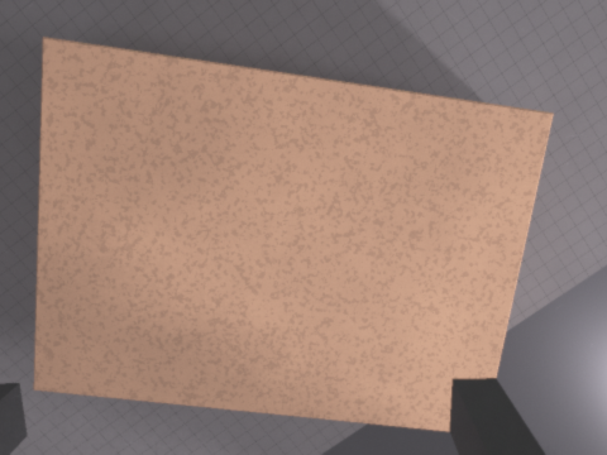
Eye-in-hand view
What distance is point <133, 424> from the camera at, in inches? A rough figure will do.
Around 12 inches.
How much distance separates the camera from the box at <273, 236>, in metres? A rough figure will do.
Around 0.22 metres.
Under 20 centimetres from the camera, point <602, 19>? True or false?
False.
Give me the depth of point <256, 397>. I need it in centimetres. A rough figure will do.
Around 24 centimetres.
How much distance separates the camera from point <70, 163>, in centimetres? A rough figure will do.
Around 22 centimetres.
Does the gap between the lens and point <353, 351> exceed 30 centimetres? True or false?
False.
